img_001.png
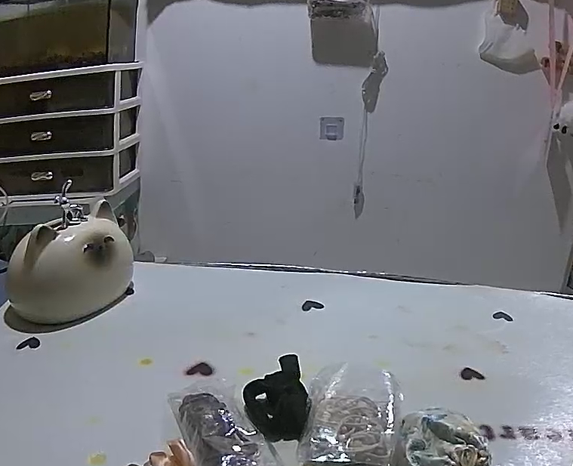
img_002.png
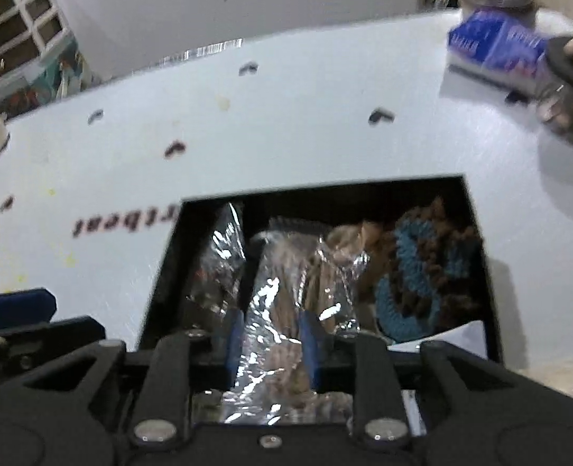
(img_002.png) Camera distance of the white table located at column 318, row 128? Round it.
0.4 metres
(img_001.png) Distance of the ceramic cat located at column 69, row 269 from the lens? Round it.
0.6 metres
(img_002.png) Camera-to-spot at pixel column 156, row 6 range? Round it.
1.0 metres
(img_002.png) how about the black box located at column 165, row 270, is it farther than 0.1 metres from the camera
yes
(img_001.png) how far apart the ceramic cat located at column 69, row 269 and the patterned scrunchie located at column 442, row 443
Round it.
0.5 metres
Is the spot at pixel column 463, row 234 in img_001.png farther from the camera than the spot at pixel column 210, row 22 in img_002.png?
yes
